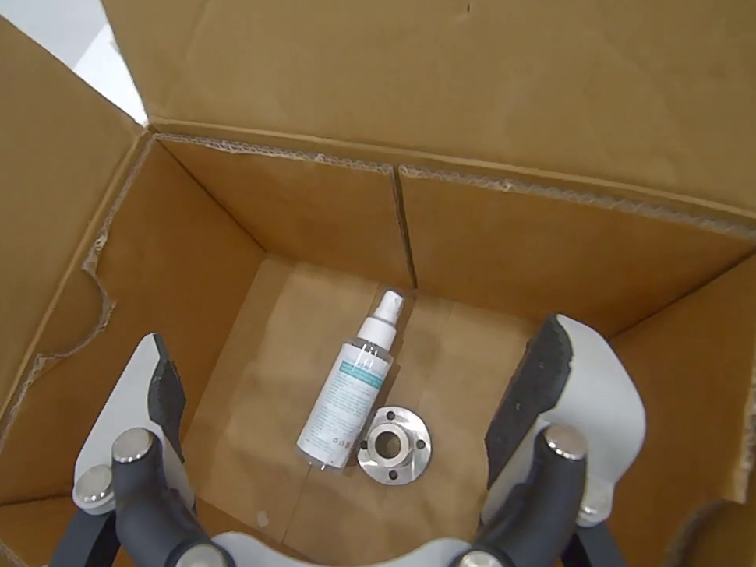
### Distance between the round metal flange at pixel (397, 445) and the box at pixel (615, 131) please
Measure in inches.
8.7 inches

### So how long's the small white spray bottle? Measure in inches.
5.5 inches

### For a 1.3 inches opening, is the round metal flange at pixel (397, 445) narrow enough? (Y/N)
N

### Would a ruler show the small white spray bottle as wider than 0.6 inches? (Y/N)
Y

